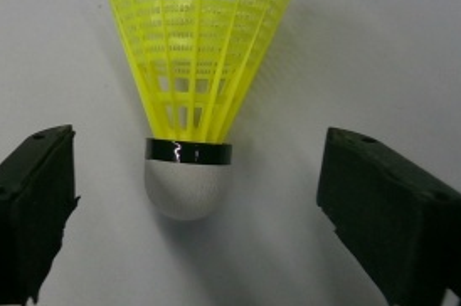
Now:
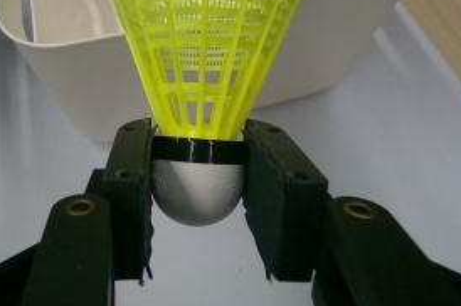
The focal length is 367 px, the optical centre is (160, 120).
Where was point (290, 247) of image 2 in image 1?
on the gripper
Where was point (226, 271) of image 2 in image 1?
[79, 16]
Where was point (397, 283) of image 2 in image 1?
on the gripper
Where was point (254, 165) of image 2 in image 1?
on the gripper
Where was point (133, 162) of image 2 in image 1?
on the gripper
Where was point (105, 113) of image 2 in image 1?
out of view
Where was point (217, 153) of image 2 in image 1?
on the gripper
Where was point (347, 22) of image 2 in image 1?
out of view
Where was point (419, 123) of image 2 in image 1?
out of view
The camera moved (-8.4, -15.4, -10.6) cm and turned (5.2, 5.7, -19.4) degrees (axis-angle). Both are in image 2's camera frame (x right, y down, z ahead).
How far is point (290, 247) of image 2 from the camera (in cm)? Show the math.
Match in image 1: it moves with the camera, so can't triangulate
Estimated depth ≈ 7.4 cm
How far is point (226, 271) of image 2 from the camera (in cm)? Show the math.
Match in image 1: (79, 16)
Lens distortion: small
Without the rotation = (79, 16) rotated by (-5.2, -5.7, 19.4) degrees = (77, 22)
Parallax in y = 22 − 271 = -249 px
Pixels from centre = 22 − 120 = -98 px
Depth = (focal length × move down − pixels from centre × move ahead) / parallax = (367 × (-15.4) − (-98) × (-10.6)) / (-249) = (-5651.8 − 1038.8) / (-249) = -6690.6 / (-249) = 26.9 cm
